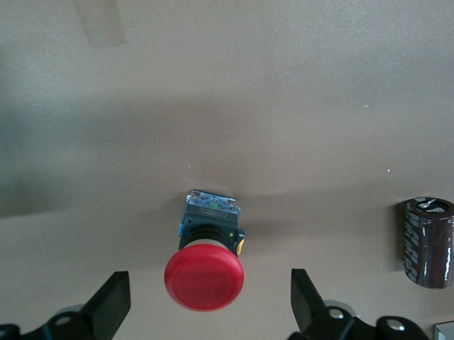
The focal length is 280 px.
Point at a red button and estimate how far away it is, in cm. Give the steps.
Position in the image: (203, 275)
Edges: (164, 277), (243, 277)
Size in the image = 243 − 164 = 79 px
Actual size ≈ 3.8 cm
Distance from the camera = focal length × actual size / size in the image = 280 × 3.8 / 79 = 13.5 cm
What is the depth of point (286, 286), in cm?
22.6
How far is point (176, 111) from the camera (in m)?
0.18
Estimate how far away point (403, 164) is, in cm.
19.5
